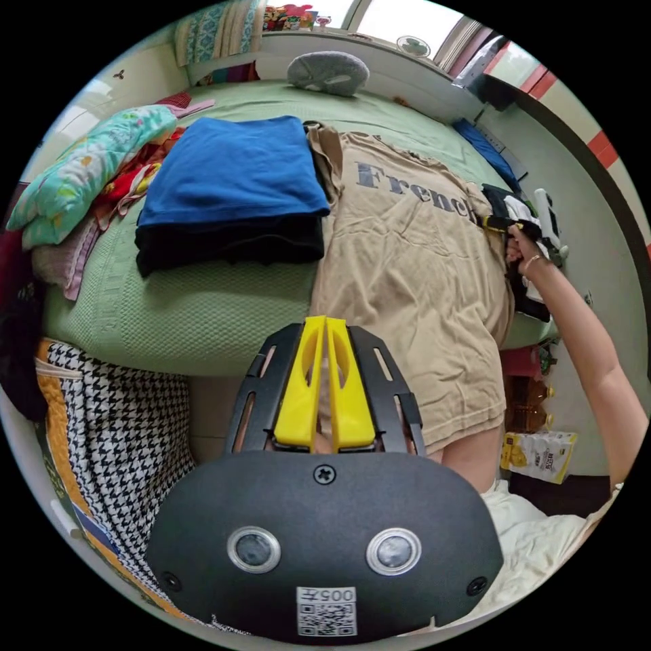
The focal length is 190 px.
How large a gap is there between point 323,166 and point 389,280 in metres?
0.229

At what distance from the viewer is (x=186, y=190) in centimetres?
16.0

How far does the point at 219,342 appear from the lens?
0.243m

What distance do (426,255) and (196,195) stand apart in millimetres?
379

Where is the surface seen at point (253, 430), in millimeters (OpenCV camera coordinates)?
(-28, 37, 62)

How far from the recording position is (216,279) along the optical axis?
0.242 m

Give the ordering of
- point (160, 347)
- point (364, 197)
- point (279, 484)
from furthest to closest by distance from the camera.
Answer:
point (364, 197) → point (160, 347) → point (279, 484)

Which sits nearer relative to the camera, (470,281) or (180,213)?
(180,213)

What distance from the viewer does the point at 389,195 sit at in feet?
1.070

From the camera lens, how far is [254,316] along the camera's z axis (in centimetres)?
25.1

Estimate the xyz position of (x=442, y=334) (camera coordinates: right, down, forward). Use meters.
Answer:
(0.195, 0.008, 0.291)

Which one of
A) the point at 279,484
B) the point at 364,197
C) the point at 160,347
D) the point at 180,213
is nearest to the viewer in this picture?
the point at 279,484

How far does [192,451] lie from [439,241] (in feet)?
3.409

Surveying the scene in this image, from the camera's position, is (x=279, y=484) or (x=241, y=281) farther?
(x=241, y=281)

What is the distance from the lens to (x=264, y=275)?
260 mm

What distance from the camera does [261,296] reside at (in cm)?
25.5

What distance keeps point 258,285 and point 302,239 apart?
90mm

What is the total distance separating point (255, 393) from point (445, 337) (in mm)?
317

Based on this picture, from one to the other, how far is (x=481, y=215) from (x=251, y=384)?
64.1 cm

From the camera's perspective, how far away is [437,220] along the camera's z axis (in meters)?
0.340

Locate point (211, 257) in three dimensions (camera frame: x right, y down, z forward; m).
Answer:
(-0.162, -0.100, 0.222)

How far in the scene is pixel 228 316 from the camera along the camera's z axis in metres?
0.241

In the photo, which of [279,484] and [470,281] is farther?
[470,281]
